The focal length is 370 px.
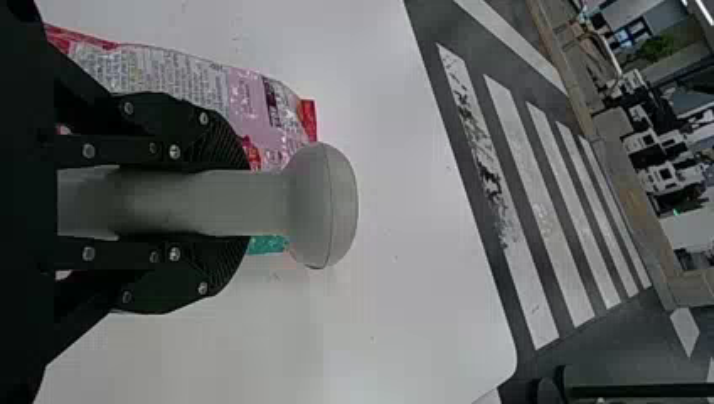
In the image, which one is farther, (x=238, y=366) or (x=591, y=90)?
(x=591, y=90)

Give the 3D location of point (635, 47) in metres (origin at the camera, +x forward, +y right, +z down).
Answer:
(12.551, 9.449, -5.289)

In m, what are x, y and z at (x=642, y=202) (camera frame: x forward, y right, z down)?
(6.193, 4.777, 0.041)

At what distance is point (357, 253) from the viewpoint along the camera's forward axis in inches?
15.54

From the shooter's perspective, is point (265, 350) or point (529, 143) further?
point (529, 143)

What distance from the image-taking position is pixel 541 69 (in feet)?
17.137

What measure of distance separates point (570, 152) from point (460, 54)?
2344 millimetres

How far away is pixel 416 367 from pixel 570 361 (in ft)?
8.385

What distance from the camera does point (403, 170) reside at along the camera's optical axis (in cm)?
51.2

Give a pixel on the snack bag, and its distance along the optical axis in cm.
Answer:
[169, 76], 27.1 cm

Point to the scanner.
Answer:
(325, 206)

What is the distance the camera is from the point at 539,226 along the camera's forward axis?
289.2 centimetres

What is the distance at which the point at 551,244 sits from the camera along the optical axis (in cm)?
292.1

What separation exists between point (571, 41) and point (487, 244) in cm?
577.0

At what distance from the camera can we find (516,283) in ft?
7.456

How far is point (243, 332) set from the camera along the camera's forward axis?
283mm

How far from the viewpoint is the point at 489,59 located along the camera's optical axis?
3.616m

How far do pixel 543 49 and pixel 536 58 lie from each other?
774 mm

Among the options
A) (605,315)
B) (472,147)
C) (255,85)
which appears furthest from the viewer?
(605,315)
